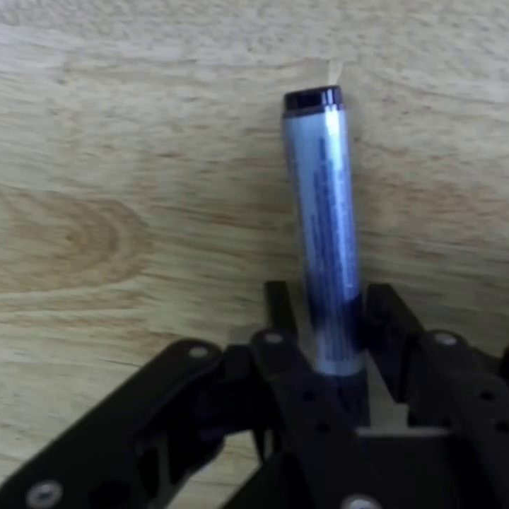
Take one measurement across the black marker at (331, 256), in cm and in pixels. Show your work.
True size: about 1.6 cm
Endpoints: (304, 259), (357, 254)
Apparent size = sqrt((357 - 304)^2 + (259 - 254)^2) = 53 px
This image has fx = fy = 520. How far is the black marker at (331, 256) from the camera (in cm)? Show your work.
Distance = focal length * true size / apparent size = 520 * 1.6 / 53 = 15.7 cm
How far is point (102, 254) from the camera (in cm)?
18.0
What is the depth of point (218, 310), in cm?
18.2
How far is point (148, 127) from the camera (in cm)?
16.7
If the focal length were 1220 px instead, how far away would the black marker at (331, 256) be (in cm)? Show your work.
Distance = focal length * true size / apparent size = 1220 * 1.6 / 53 = 36.8 cm
